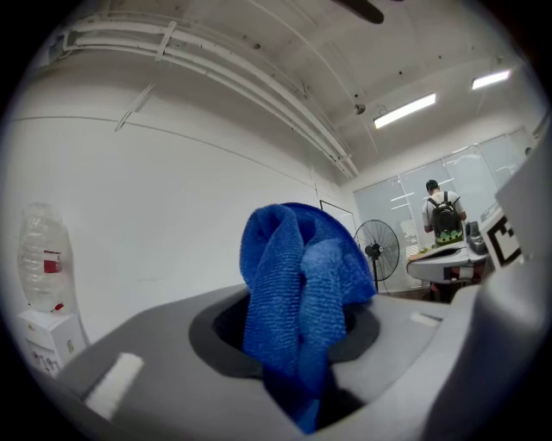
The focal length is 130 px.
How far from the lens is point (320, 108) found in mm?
1882

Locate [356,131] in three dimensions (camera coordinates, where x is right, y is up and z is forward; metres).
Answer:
(1.748, 1.965, 2.289)

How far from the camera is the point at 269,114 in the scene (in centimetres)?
182.1

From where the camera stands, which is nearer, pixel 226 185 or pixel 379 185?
pixel 226 185

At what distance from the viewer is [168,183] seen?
715mm

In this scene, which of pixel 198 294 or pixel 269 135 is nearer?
pixel 198 294

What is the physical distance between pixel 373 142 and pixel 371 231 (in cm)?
222.3

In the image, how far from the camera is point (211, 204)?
906mm

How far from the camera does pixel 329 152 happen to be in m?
1.992

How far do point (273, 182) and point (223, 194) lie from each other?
640mm

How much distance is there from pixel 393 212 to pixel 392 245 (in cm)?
132.8

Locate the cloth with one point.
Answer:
(297, 296)

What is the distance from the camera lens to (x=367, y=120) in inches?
75.45

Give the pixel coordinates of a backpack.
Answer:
(443,220)

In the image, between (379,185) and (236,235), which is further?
(379,185)

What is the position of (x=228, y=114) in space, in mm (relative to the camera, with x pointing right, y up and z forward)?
(-569, 1245, 1226)

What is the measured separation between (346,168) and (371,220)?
152.4 centimetres

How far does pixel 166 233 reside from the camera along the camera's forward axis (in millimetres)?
651

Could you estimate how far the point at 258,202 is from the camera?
1.220 m
